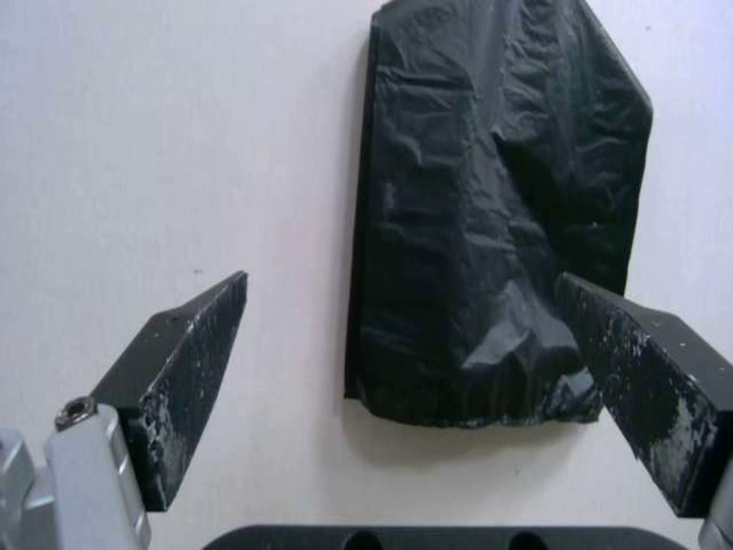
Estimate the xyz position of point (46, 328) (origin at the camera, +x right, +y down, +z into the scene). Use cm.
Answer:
(-30.7, 3.8, 35.0)

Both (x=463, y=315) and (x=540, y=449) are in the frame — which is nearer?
(x=463, y=315)

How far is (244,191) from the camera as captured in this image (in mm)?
362

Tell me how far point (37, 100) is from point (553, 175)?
1.614ft

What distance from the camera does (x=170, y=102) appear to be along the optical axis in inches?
13.69

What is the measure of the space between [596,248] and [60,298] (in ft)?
1.76

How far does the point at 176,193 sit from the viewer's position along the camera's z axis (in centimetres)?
35.4

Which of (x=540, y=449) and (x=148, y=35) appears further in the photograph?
(x=540, y=449)

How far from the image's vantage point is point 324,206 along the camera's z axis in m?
0.37

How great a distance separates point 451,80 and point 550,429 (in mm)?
319

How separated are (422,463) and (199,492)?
238 mm

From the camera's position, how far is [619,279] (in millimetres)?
397

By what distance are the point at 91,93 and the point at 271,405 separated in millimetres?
280

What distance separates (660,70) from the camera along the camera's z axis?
41.3 centimetres

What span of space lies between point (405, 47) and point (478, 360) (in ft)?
0.74

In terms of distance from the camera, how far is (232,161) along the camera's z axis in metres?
0.36

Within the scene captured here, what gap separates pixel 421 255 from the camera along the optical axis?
1.110 ft

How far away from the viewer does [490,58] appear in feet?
1.14

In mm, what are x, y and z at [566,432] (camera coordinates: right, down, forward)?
(238, 140, 439)

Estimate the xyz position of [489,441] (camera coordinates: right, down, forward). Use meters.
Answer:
(0.140, 0.142, 0.424)
